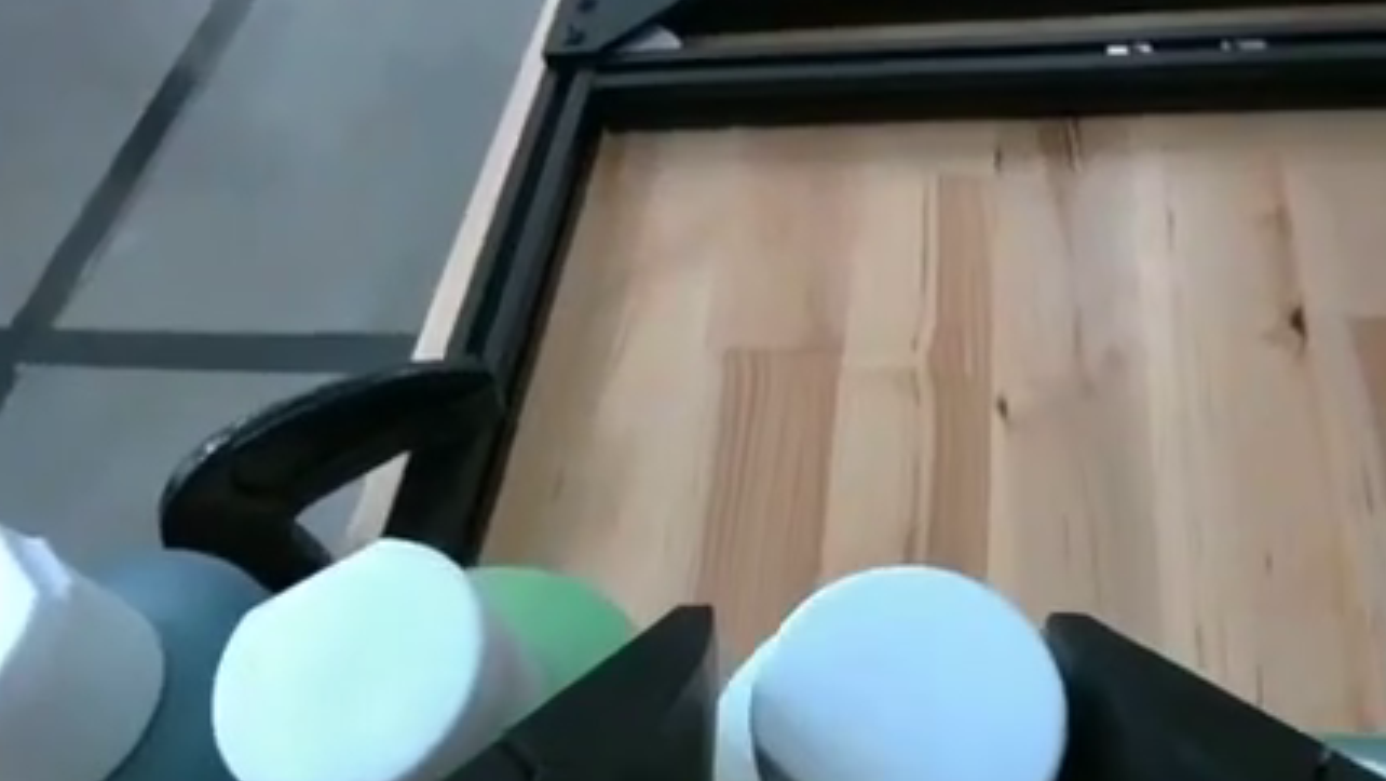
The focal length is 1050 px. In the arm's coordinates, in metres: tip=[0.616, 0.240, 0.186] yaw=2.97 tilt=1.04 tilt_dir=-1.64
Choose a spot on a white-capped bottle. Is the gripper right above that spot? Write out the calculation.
White-capped bottle: pixel (895, 717)
Where the gripper would land: (885, 680)
Error right in the picture ≈ 0.001 m
Error up in the picture ≈ -0.012 m
Picture right, in the arm's axes = (cos(yaw), sin(yaw)) = (cos(2.97), sin(2.97)) = (-0.985, 0.171)
Picture up, in the arm's axes = (-sin(yaw), cos(yaw)) = (-0.171, -0.985)
Move = error right · picture right + error up · picture up = 0.001 · (-0.985, 0.171) + (-0.012) · (-0.171, -0.985) = (0.001, 0.012) m
Goal = tip + move = (0.616, 0.240) + (0.001, 0.012) = (0.617, 0.252) m
Length of the move = √(0.001² + 0.012²) = 0.012 m
Lined up (within 0.02 m)? 0.012 < 0.02, so yes
